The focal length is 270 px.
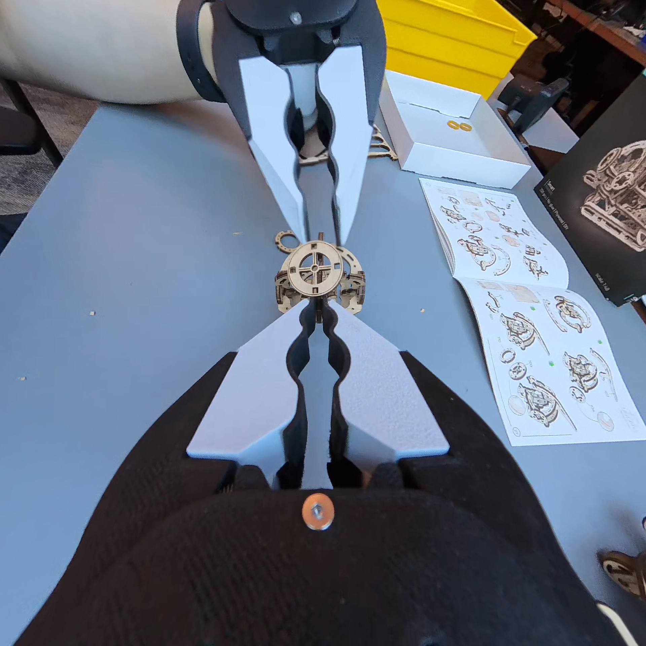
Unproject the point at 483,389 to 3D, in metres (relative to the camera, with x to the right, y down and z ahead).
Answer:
(0.126, 0.052, 0.213)

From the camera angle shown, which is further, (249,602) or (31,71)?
(31,71)

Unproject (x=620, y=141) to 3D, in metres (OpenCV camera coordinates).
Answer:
(0.319, -0.194, 0.290)

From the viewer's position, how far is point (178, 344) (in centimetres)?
17.8

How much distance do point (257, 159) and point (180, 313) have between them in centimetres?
11.1

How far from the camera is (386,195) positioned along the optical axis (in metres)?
0.31

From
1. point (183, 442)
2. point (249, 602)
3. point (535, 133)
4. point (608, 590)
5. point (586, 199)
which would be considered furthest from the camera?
point (535, 133)

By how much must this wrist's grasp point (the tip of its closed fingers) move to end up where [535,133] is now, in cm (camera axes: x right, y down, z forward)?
(39.2, -33.5, 34.4)

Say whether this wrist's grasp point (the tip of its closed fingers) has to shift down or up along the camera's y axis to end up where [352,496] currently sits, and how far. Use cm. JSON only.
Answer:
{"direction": "down", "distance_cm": 4.7}

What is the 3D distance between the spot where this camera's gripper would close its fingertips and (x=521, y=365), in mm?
189

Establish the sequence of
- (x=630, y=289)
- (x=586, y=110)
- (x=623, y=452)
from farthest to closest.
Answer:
(x=586, y=110), (x=630, y=289), (x=623, y=452)

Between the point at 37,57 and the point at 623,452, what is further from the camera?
the point at 37,57

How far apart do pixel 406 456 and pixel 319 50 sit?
0.21 meters

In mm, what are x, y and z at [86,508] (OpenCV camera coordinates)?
(-115, 90, 132)

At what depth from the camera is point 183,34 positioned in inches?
8.24

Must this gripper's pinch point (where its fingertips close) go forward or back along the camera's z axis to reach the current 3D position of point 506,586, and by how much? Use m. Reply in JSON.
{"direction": "back", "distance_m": 0.112}

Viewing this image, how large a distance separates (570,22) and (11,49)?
105.22 inches

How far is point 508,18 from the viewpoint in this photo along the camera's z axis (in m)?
0.43

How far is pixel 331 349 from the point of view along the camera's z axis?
4.16 inches

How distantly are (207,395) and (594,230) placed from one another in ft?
1.44

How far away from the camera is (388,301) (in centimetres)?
23.4

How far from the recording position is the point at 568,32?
160.2 cm

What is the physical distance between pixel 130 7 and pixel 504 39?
0.47 metres

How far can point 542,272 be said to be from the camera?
11.28 inches

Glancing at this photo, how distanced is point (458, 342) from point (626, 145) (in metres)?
0.29

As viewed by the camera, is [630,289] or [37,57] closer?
[37,57]

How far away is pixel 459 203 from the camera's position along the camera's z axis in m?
0.33
